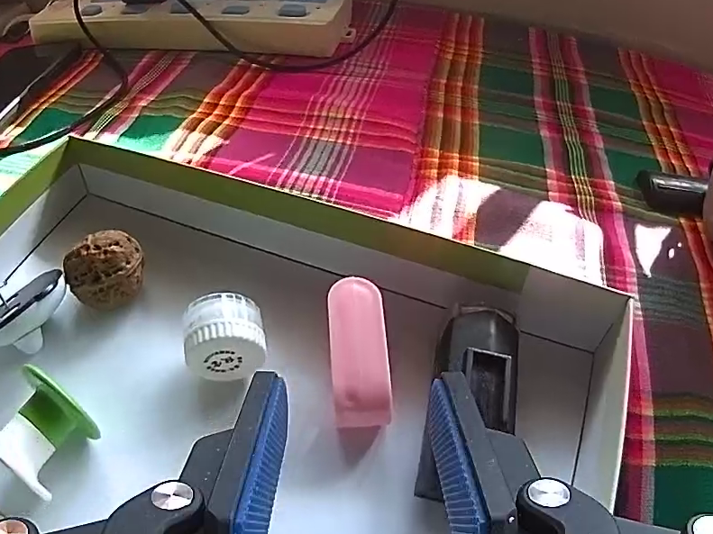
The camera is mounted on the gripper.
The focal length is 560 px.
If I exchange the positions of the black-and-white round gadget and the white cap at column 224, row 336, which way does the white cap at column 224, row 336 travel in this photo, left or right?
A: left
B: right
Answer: A
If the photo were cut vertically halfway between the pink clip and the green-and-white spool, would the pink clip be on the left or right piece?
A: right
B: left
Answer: A
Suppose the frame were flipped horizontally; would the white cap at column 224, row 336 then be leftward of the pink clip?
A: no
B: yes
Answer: A
